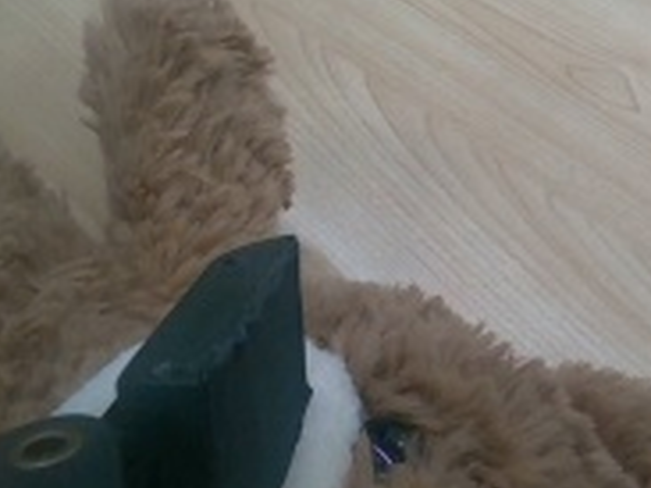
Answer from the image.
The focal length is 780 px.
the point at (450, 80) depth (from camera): 28.0 centimeters.
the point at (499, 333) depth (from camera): 22.4 centimeters.
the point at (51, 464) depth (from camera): 6.6 centimeters.
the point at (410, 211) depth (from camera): 25.3 centimeters.
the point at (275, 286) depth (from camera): 9.2 centimeters.
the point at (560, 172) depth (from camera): 25.1 centimeters.
